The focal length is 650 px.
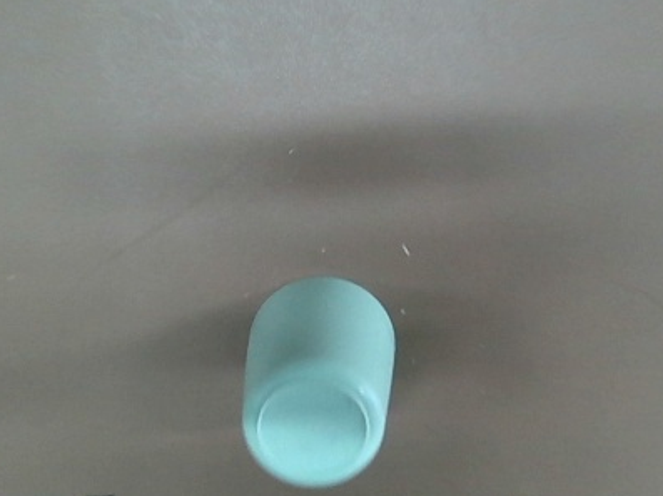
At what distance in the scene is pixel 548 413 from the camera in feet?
1.11

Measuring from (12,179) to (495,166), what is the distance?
0.757 ft

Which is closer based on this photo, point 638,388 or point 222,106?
point 222,106

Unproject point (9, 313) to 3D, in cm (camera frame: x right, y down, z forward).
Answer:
(-16.3, 3.3, 33.2)

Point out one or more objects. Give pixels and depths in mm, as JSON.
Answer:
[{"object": "upside-down mint green cup", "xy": [318, 381], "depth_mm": 250}]

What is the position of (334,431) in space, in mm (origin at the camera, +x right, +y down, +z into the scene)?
(1, 73, 254)

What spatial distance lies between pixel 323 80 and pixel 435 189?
0.07 metres

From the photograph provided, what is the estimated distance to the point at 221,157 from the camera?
31.1cm

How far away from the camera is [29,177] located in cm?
31.5

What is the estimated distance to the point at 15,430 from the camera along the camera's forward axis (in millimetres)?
348

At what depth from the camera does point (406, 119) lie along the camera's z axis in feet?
1.00

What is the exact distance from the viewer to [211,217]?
31.8 cm

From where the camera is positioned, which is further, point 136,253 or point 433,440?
point 433,440

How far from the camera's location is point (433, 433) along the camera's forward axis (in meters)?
0.34

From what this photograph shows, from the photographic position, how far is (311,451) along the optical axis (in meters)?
0.26

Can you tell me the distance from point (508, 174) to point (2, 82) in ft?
0.78

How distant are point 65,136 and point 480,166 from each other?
7.70 inches

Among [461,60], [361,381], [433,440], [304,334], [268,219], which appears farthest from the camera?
[433,440]
